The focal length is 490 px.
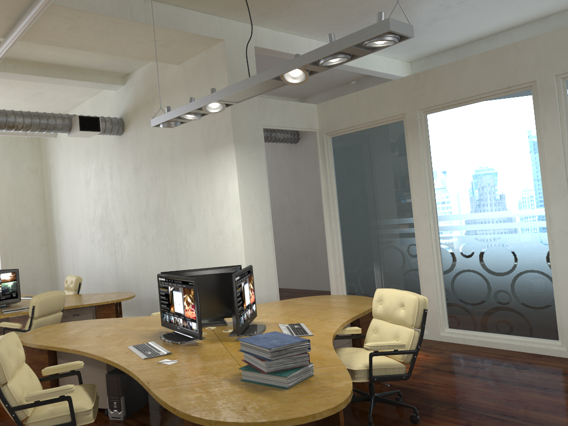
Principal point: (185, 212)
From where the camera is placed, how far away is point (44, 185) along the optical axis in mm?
11983

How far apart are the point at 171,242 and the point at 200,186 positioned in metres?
1.16

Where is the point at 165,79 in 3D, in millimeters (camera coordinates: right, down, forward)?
(-322, -2076, 7655)

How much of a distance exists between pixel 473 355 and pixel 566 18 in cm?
545

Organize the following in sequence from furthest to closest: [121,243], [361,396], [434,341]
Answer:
[121,243]
[434,341]
[361,396]

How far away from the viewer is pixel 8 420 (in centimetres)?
477

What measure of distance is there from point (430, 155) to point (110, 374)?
4732mm

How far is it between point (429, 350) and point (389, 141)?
9.04ft

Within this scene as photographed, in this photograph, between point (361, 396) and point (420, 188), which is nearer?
point (361, 396)

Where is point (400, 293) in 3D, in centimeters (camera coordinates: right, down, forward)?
(181, 68, 415)

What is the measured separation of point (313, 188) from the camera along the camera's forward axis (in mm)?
11287

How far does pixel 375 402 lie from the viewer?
4.11m

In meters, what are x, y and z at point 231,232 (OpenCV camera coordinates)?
(0.61, 0.26, 6.61)

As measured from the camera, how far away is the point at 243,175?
6525 millimetres

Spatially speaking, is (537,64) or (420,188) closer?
(537,64)

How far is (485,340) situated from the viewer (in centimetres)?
578

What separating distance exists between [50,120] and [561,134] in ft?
22.1

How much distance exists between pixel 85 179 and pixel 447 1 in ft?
22.8

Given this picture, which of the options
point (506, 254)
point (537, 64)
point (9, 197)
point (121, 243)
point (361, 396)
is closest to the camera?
point (361, 396)

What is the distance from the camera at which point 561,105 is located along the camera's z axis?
16.7 ft

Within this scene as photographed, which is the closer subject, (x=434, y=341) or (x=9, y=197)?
(x=434, y=341)

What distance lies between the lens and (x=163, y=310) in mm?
4646

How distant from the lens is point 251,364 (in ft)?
10.1
